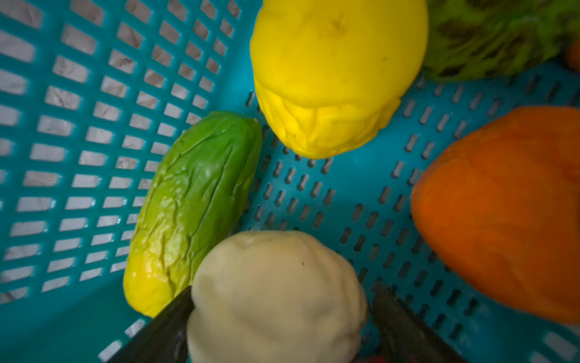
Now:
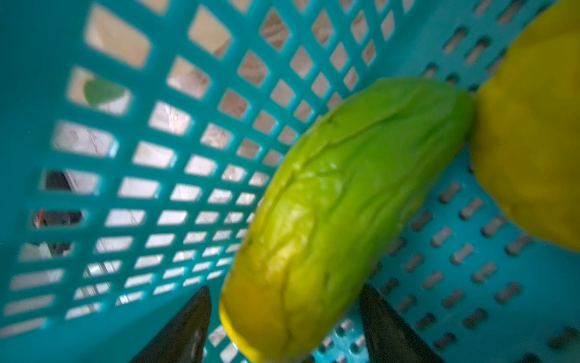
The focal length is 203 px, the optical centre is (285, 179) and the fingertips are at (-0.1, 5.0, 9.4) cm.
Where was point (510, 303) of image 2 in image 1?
[333, 203]
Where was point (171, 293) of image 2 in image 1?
[100, 278]
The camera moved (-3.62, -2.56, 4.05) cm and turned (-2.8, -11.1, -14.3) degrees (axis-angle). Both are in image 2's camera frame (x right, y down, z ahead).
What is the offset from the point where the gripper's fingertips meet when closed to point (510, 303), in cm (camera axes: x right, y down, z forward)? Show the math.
In image 1: (333, 203)
Lens distortion: small
With the camera's turn undone = (333, 203) rotated by (2.8, 11.1, 14.3) degrees = (369, 211)
Parallax in x = 369 - 510 = -141 px
Pixels from centre = 369 - 285 = 84 px
Depth = (focal length · move right - pixels from centre · move ahead) / parallax = (203 · (-3.62) - 84 · 4.05) / (-141) = (-734.86 - 340.2) / (-141) = -1075.06 / (-141) = 7.6 cm
Right of the camera ≈ 8.4 cm
Down from the camera ≈ 4.4 cm
From the fingertips = (right, down, depth) - fingertips = (8.4, 4.4, 7.6) - (-0.1, 5.0, 9.4) = (8.5, -0.6, -1.8) cm
Between the fingers? no
